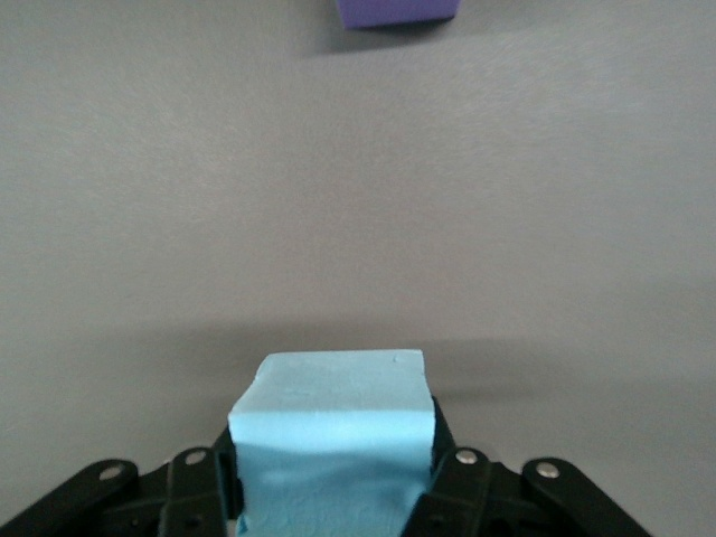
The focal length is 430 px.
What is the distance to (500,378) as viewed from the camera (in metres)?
0.252

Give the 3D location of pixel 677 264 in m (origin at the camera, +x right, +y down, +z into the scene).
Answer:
(0.175, -0.003, 0.237)

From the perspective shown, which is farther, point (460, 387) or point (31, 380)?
point (31, 380)

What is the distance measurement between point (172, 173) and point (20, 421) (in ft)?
0.632

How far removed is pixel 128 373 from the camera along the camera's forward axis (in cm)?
27.0

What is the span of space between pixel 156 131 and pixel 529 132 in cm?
21.3

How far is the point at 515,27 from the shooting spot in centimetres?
23.1

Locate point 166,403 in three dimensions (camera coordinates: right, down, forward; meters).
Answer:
(-0.122, 0.084, 0.270)

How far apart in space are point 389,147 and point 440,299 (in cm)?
9.1

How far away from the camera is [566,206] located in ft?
0.783

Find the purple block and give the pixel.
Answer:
(396,11)

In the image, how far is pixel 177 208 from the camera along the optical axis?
256 mm

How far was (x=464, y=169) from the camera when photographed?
24.1 cm

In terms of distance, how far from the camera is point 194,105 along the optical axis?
0.817 feet

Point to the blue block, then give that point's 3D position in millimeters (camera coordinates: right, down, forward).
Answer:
[333,436], at (-7, 45, 118)

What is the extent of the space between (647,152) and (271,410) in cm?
23.5

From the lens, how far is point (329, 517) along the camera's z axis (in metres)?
0.119

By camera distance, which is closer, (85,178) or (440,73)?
(440,73)
